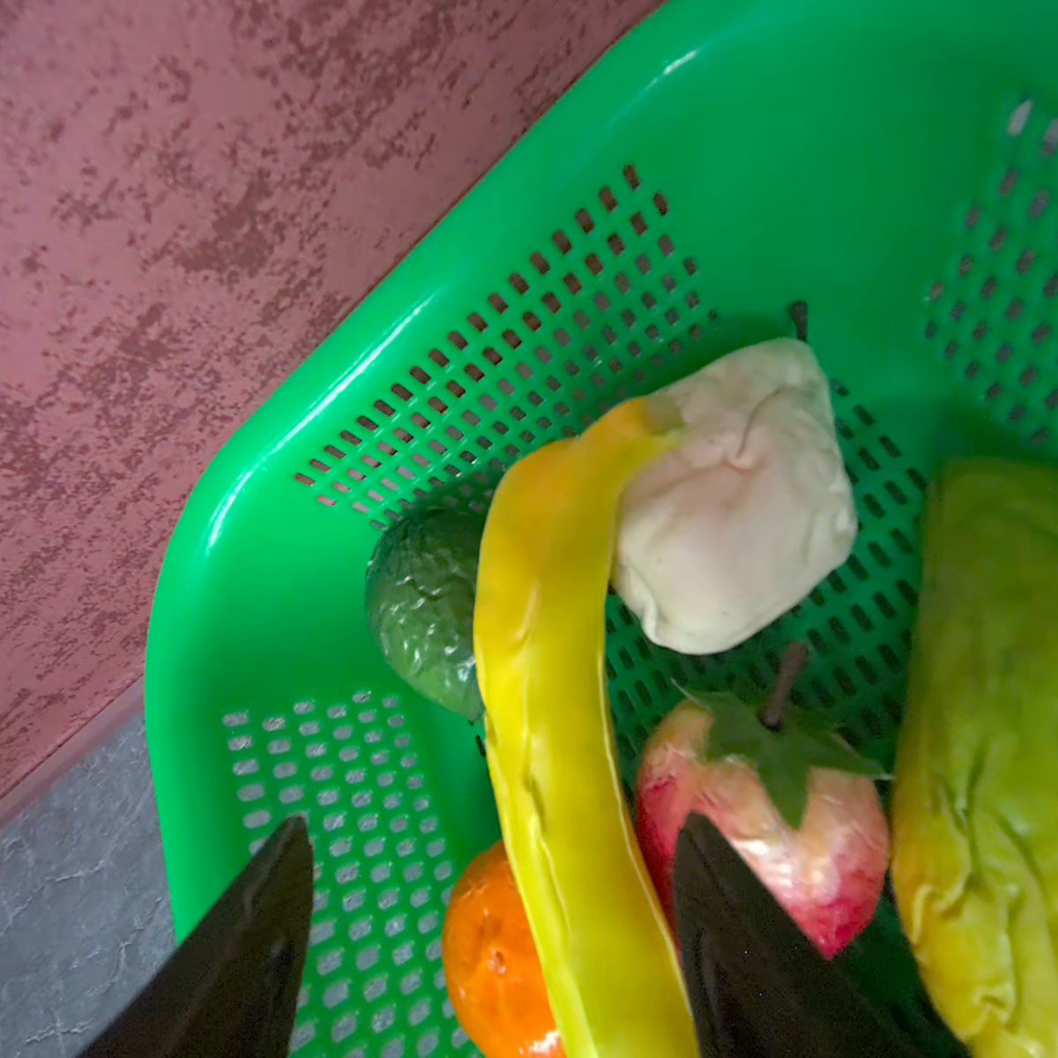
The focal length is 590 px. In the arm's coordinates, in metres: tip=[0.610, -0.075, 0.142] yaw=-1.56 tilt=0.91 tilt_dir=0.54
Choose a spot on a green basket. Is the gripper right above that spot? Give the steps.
Green basket: pixel (1037, 192)
Going straight down, the gripper lands at: (527, 833)
Gap right in the image ≈ 0.097 m
Gap up in the image ≈ 0.109 m
Image right, in the arm's axes = (cos(yaw), sin(yaw)) = (cos(-1.56), sin(-1.56)) = (0.011, -1.000)
Image up, in the arm's axes = (-sin(yaw), cos(yaw)) = (1.000, 0.011)
Move = gap right · image right + gap up · image up = 0.097 · (0.011, -1.000) + 0.109 · (1.000, 0.011) = (0.110, -0.096) m
New position = tip + move = (0.610, -0.075) + (0.110, -0.096) = (0.720, -0.171) m
Distance to move = √(0.110² + (-0.096)²) = 0.146 m
Lined up (within 0.02 m)? 0.146 ≥ 0.02, so no
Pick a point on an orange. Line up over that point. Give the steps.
Orange: pixel (496, 986)
Going straight down, the gripper lands at: (527, 833)
Gap right in the image ≈ -0.040 m
Gap up in the image ≈ -0.048 m
Image right, in the arm's axes = (cos(yaw), sin(yaw)) = (cos(-1.56), sin(-1.56)) = (0.011, -1.000)
Image up, in the arm's axes = (-sin(yaw), cos(yaw)) = (1.000, 0.011)
Move = gap right · image right + gap up · image up = -0.040 · (0.011, -1.000) + (-0.048) · (1.000, 0.011) = (-0.048, 0.039) m
New position = tip + move = (0.610, -0.075) + (-0.048, 0.039) = (0.562, -0.036) m
Distance to move = √((-0.048)² + 0.039²) = 0.062 m
Lined up before the move (within 0.02 m)? 0.062 ≥ 0.02, so no
